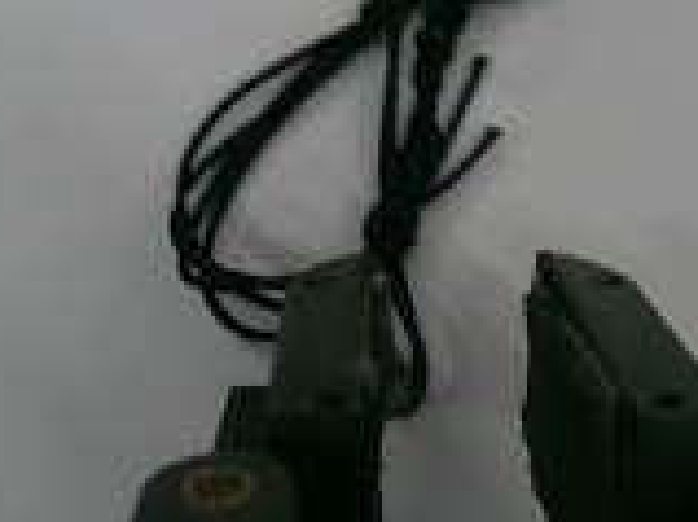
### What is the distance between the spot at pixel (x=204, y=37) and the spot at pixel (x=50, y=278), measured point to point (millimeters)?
Around 41 mm.

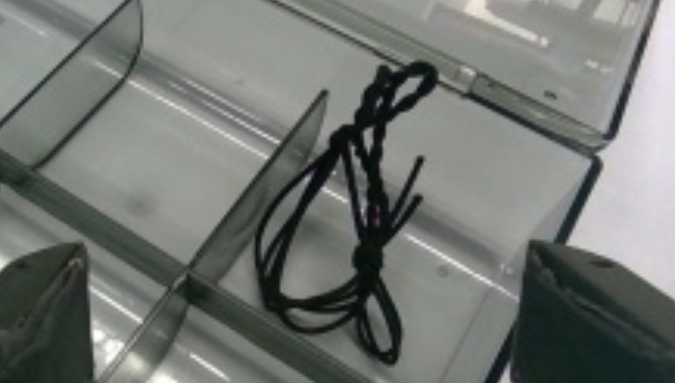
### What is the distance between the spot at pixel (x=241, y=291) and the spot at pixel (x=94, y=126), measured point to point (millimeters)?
Around 65 mm.

